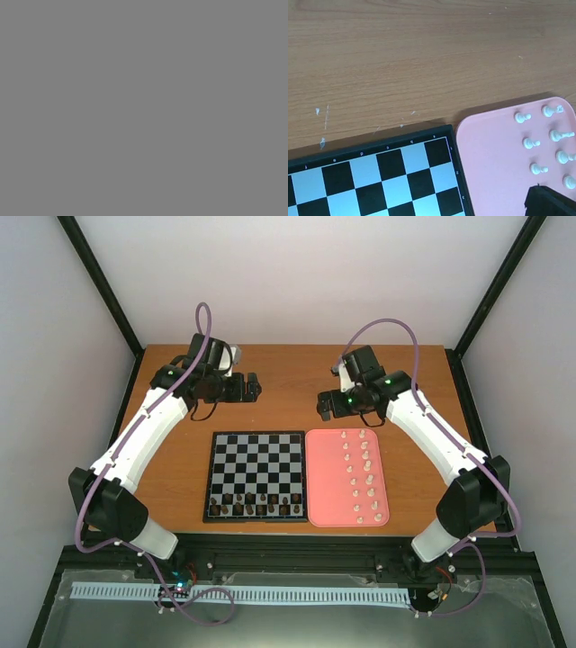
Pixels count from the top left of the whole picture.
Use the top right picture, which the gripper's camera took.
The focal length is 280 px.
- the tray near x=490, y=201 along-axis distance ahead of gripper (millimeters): 212
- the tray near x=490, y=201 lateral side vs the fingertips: right
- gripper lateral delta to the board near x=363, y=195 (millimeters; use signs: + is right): -38
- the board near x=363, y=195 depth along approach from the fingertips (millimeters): 167
